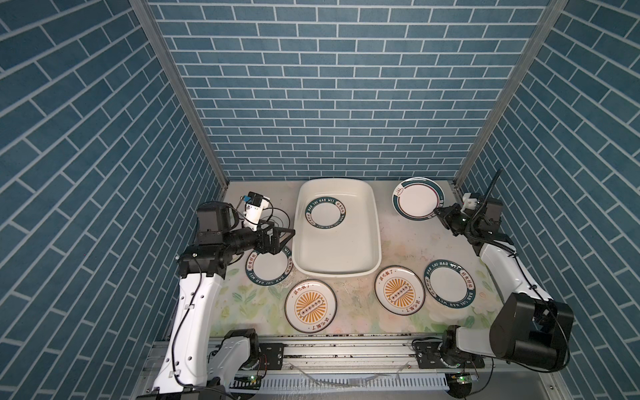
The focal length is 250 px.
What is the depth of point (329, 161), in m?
1.18
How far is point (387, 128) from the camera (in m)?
1.04
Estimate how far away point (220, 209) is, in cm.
53.4
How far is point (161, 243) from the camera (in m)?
0.81
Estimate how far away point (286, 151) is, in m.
1.13
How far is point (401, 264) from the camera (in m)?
0.96
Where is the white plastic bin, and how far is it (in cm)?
(352, 249), 99.4 cm
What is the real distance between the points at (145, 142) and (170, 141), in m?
0.12
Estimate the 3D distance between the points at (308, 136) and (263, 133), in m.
0.19
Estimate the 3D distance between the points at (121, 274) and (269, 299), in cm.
42.9
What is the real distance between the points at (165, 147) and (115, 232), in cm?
32.7
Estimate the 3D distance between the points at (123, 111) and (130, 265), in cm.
42.1
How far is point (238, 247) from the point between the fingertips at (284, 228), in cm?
15.2
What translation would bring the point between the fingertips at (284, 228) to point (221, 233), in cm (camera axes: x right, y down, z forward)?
-10.1, -0.7, -17.2
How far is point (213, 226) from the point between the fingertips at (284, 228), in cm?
21.3
